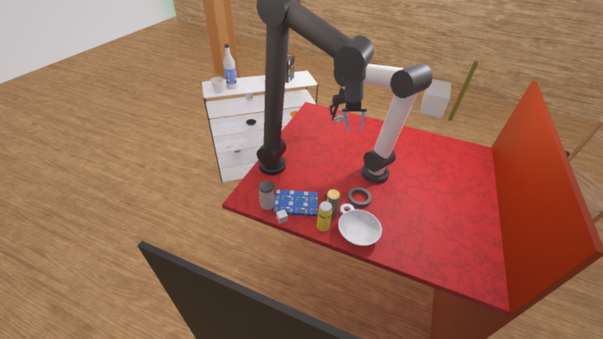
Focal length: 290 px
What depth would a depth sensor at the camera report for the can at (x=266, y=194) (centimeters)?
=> Approx. 119.4 cm.
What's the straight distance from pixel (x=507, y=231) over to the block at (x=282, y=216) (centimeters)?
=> Approx. 90.7 cm.
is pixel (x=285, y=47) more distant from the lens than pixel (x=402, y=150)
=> No.
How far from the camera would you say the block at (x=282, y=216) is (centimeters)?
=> Approx. 119.6 cm.
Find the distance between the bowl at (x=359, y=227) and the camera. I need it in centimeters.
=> Approx. 121.1 cm.
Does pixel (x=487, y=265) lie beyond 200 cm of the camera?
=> No.
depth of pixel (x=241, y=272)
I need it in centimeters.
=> Approx. 194.3 cm.
